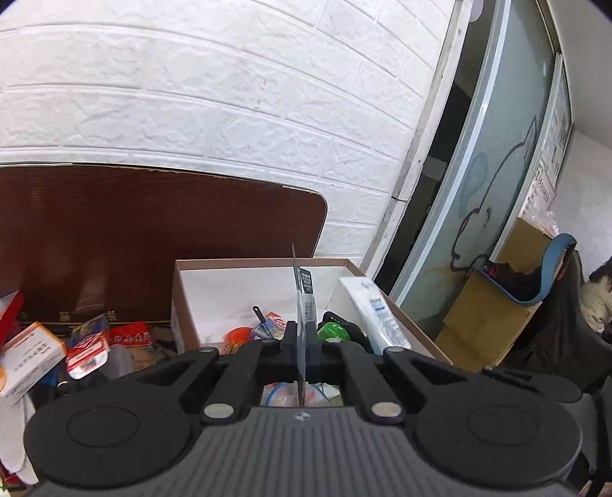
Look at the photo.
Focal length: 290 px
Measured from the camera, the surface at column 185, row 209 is 32 cm away.
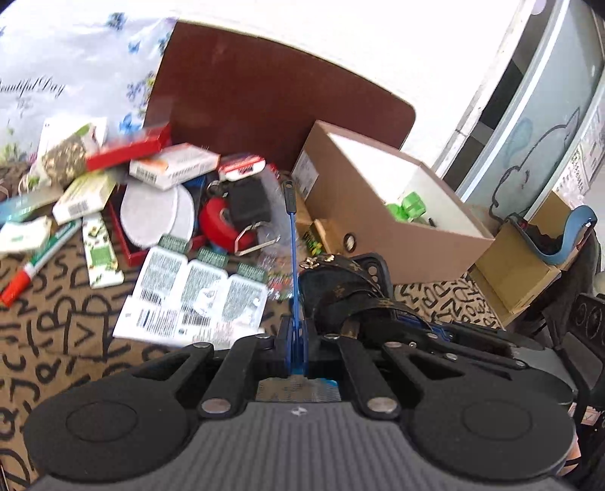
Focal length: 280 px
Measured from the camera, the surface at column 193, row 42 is 29 cm away.
